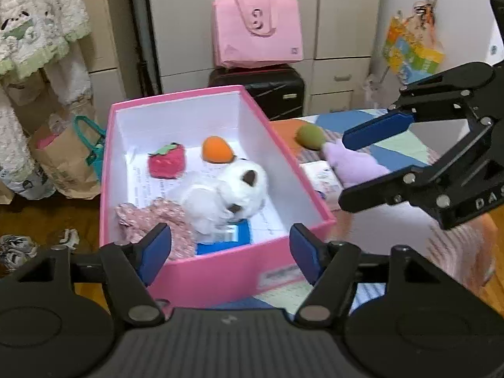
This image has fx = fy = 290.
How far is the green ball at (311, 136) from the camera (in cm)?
49.9
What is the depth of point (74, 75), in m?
1.040
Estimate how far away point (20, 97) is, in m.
1.043
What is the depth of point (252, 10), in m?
0.947
